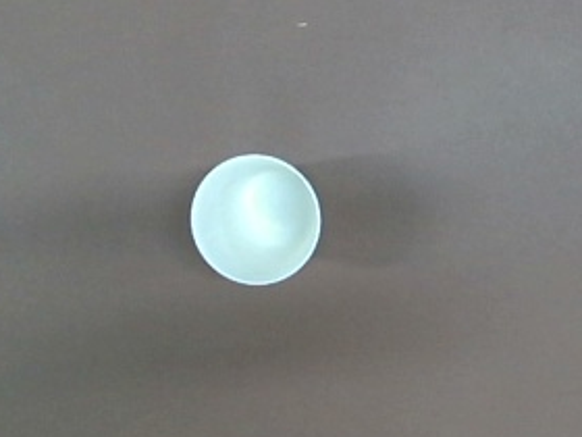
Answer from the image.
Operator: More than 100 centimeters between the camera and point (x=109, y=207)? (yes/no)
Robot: No.
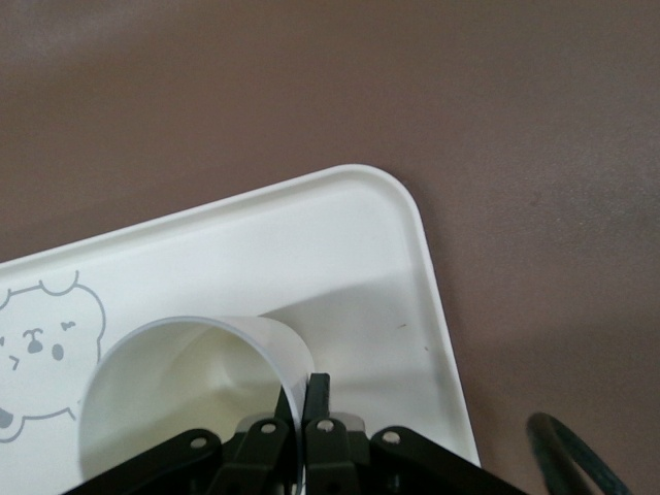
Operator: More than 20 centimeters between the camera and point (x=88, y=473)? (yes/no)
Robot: No.
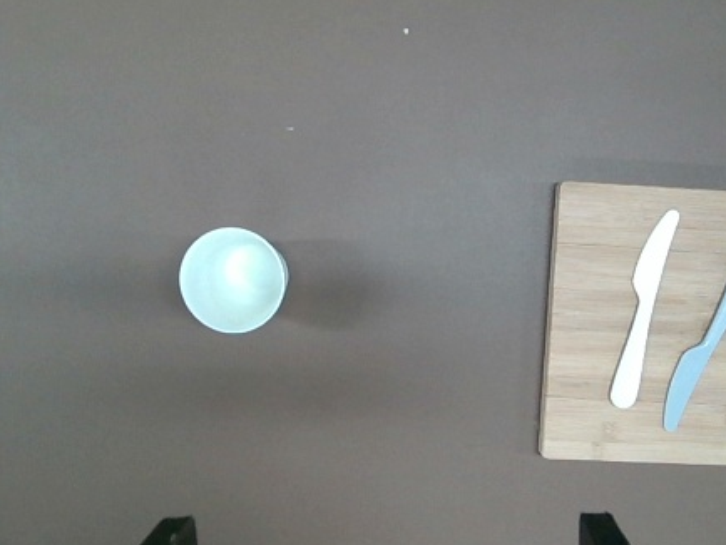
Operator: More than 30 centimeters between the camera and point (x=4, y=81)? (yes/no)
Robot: Yes.
